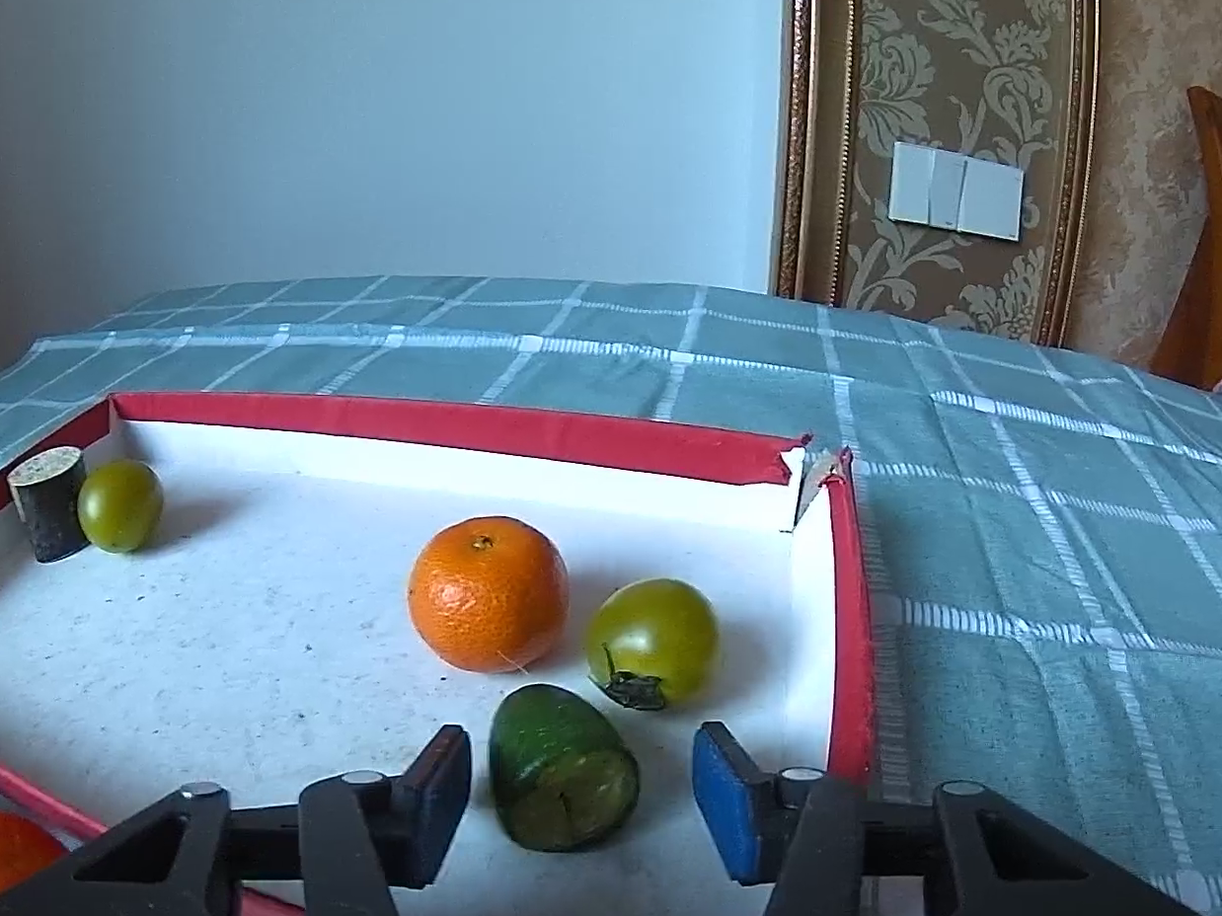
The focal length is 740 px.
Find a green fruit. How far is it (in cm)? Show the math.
Position in the image: (566, 779)
Edge pixels: (549, 685), (576, 848)
Span in pixels = sqrt((576 - 549)^2 + (848 - 685)^2) = 165 px
True span: about 3.5 cm
Distance = focal length * true span / span in pixels = 740 * 3.5 / 165 = 15.7 cm
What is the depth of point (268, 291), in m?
0.572
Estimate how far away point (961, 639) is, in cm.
20.9
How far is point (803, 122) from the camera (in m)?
0.606
